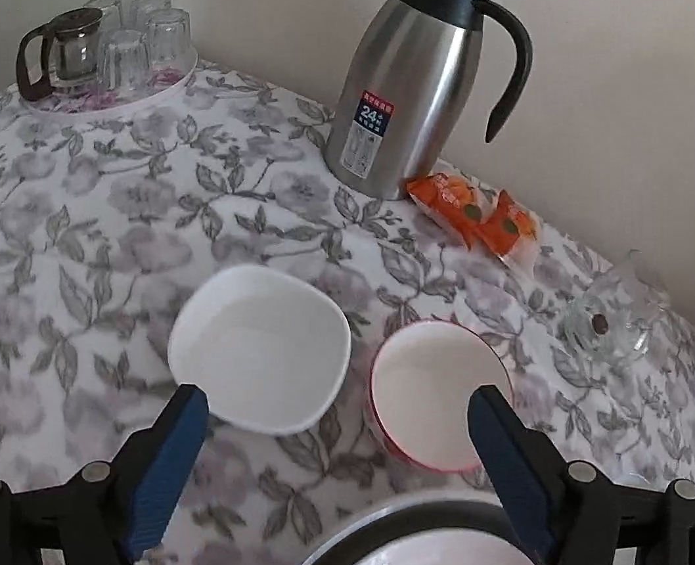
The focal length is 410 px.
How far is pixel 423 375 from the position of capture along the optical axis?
0.323m

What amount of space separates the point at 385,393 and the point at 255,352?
0.349 ft

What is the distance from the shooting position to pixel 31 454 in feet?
0.675

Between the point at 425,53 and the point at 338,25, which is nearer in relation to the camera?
the point at 425,53

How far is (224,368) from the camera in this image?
11.45 inches

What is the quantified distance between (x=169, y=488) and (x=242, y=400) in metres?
0.216

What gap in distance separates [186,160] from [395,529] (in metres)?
0.398

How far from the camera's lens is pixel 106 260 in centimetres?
30.9

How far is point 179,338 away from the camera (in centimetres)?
23.6

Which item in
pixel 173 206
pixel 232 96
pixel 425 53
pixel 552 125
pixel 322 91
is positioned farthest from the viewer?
pixel 322 91

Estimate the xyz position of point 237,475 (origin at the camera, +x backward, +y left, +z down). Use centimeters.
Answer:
(-25.1, 7.6, 13.4)

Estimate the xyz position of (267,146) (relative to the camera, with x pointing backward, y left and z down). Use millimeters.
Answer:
(-448, 93, -159)

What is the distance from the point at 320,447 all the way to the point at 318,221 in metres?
0.217

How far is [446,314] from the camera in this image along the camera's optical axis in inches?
14.88

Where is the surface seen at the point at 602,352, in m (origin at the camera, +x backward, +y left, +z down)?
(-0.385, -0.287, 0.078)

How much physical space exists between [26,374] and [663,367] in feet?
2.382

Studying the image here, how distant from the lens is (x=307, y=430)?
28.3 cm

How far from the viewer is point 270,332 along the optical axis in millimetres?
314

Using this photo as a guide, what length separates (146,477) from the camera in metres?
0.065

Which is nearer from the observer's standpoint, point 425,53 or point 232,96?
point 425,53

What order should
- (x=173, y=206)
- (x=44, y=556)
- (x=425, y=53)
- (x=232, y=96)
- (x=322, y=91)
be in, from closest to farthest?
1. (x=44, y=556)
2. (x=425, y=53)
3. (x=173, y=206)
4. (x=232, y=96)
5. (x=322, y=91)

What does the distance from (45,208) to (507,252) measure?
49.1 centimetres
